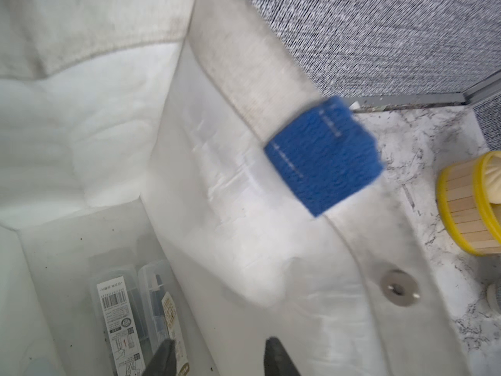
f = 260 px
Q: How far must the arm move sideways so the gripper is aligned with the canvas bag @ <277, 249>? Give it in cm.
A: Best guess: 3.8 centimeters to the right.
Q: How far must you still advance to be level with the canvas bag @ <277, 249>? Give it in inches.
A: Estimated 2.6 inches.
